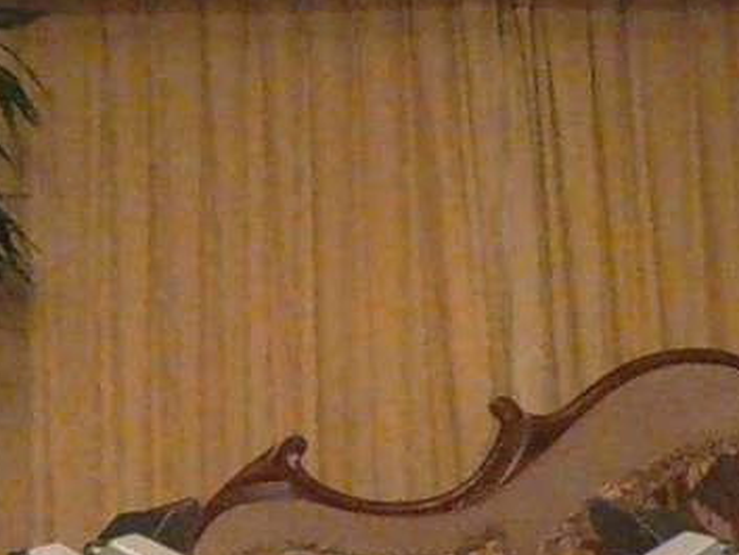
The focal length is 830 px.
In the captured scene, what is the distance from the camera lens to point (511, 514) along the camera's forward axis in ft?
6.850

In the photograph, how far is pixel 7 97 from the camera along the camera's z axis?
2.324m

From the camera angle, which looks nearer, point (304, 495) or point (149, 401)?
point (304, 495)

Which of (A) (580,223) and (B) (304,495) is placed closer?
(B) (304,495)

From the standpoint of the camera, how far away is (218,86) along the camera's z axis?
2761 millimetres

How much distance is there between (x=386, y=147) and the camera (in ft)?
9.107

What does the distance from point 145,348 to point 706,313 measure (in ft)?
6.161

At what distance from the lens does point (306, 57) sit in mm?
2796

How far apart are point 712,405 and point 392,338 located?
1.003 meters

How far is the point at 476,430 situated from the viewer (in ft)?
8.810

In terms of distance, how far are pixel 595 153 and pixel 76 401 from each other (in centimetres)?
190.8

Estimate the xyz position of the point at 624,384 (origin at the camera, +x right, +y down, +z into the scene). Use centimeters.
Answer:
(68.5, 28.8, 221.0)

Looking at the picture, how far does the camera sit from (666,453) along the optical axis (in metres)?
2.082

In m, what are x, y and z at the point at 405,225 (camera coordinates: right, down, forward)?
(0.117, -0.171, 2.751)

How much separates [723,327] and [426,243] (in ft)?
3.450

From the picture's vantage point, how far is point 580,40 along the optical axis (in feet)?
9.465

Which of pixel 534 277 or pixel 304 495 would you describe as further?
pixel 534 277

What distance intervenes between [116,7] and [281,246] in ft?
3.182

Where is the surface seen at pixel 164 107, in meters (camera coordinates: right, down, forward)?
(-0.678, -0.558, 2.741)

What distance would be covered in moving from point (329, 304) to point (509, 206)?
685 mm

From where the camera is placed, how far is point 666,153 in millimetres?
2856
